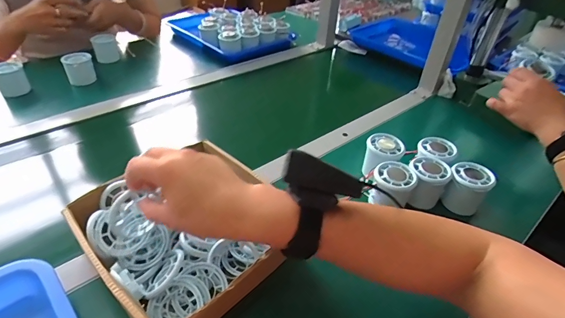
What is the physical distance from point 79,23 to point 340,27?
679mm

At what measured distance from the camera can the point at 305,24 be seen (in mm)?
1198

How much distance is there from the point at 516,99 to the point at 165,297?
59.4 cm

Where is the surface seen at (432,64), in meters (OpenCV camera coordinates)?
(0.330, -0.208, 0.765)

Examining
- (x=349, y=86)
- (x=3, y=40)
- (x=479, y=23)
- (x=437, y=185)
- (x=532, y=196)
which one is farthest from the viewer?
(x=349, y=86)

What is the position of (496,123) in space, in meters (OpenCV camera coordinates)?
(0.423, -0.070, 0.687)

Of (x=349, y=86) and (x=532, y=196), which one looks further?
(x=349, y=86)

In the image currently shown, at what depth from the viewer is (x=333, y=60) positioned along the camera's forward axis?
3.499 feet

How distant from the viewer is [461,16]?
0.70 m

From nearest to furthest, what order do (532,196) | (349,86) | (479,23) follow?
(532,196)
(479,23)
(349,86)

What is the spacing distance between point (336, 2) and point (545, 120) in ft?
1.90

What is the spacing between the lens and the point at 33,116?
695 millimetres

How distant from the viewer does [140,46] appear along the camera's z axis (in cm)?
100.3

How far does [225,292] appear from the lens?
316 mm

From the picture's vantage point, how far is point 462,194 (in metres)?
0.48

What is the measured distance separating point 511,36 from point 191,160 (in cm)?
123.8

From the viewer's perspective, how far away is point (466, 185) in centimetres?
47.0

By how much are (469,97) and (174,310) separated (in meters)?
0.73

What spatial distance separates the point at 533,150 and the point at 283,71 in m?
0.75

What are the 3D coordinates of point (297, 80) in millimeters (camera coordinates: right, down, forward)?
(51, -263, 1165)

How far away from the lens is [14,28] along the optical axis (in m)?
0.76

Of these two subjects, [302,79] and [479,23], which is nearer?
[479,23]

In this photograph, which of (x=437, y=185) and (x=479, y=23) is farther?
(x=479, y=23)
